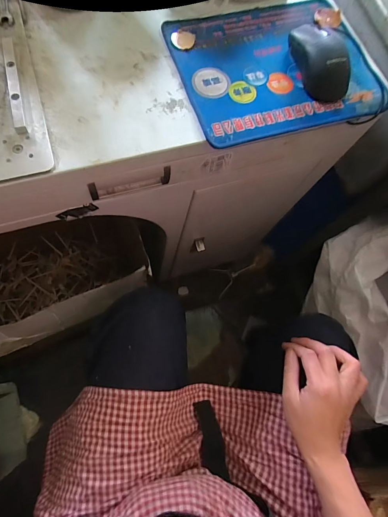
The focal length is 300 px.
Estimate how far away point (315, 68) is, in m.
0.372
